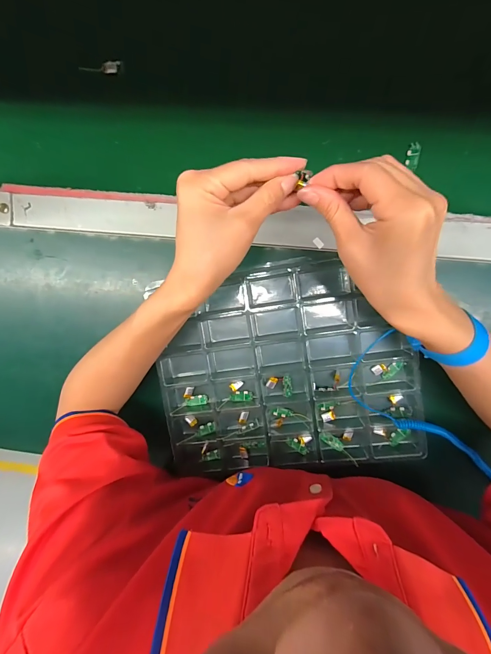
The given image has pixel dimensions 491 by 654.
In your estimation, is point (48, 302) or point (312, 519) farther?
point (48, 302)

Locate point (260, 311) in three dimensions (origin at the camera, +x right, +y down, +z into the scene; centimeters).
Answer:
(1.7, -1.8, 35.1)

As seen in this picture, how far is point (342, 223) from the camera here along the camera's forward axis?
0.221 meters

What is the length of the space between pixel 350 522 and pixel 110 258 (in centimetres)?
36.0

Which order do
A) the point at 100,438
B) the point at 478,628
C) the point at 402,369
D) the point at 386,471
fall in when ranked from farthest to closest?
1. the point at 386,471
2. the point at 402,369
3. the point at 100,438
4. the point at 478,628

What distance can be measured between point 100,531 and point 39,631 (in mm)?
60

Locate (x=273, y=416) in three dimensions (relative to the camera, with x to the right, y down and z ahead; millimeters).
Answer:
(35, 110, 384)

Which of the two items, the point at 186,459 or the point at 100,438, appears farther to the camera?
the point at 186,459

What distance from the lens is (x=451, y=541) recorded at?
0.235m

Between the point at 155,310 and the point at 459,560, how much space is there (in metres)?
0.290

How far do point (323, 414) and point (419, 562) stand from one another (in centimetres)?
17.9

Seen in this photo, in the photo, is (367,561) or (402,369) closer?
(367,561)

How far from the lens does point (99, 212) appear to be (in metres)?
0.384

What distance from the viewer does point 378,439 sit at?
1.206 ft

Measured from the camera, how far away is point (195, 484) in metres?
0.361

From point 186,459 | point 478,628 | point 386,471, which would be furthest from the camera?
point 386,471

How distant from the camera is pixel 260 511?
0.232 metres

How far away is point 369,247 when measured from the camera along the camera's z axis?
21.2cm

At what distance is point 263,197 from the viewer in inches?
8.84

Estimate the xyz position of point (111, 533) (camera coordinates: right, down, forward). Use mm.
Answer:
(-104, 160, 241)

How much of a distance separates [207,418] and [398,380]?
0.234 meters

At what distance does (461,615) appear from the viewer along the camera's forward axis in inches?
7.16

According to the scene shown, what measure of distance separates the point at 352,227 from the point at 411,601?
23.4 centimetres
